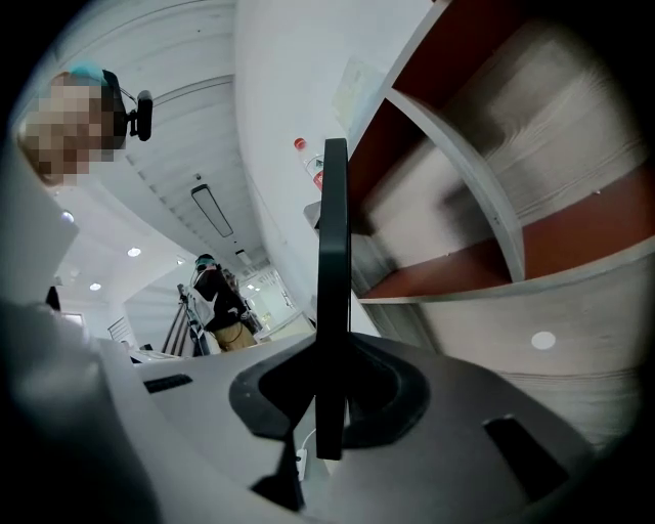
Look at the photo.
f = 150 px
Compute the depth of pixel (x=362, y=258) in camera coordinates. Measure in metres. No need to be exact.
0.38
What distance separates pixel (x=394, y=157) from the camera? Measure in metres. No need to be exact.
0.22
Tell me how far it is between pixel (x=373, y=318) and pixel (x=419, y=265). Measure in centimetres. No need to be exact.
16
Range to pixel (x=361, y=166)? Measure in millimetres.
210
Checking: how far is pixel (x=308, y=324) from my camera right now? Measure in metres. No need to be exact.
1.08
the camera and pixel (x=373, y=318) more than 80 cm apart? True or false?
false
